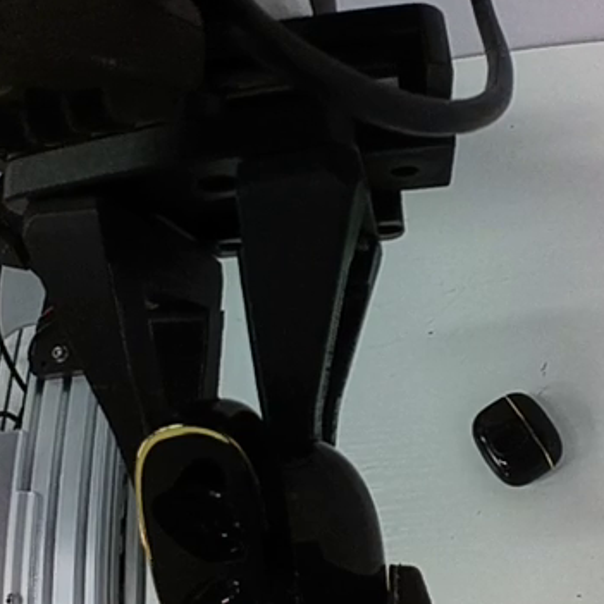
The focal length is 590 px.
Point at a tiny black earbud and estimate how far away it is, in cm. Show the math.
Location: (517, 439)
Endpoints: (492, 402), (541, 476)
Size in the image = √((541 - 492)² + (476 - 402)²) = 89 px
True size ≈ 5.3 cm
Depth = focal length × true size / size in the image = 590 × 5.3 / 89 = 35.1 cm
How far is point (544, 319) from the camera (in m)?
0.38
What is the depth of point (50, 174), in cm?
9.9
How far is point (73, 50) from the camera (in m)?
0.04
